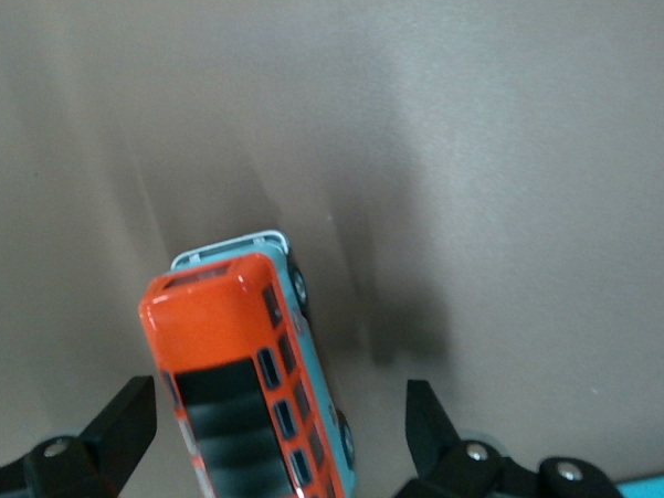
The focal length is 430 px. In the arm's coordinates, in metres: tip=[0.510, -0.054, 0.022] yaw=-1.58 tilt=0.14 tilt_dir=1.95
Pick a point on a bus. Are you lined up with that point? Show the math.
Bus: at (264, 431)
Where the gripper would land: (285, 390)
Error right in the picture ≈ -0.001 m
Error up in the picture ≈ 0.001 m
Picture right, in the arm's axes = (cos(yaw), sin(yaw)) = (cos(-1.58), sin(-1.58)) = (-0.009, -1.000)
Picture up, in the arm's axes = (-sin(yaw), cos(yaw)) = (1.000, -0.009)
Move = error right * picture right + error up * picture up = -0.001 * (-0.009, -1.000) + 0.001 * (1.000, -0.009) = (0.001, 0.001) m
Target = tip + move = (0.510, -0.054) + (0.001, 0.001) = (0.511, -0.053) m
Length of the move = sqrt(0.001^2 + 0.001^2) = 0.001 m
Lined up (within 0.02 m)? 0.001 < 0.02, so yes
